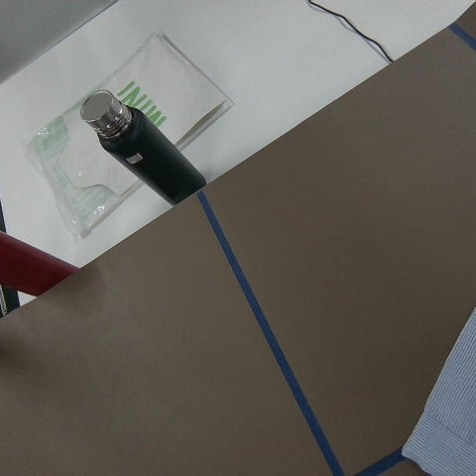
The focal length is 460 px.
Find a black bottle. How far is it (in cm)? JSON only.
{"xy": [129, 136], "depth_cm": 59.1}
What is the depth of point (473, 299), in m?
0.46
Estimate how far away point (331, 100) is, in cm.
75.3
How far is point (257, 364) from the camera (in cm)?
50.8
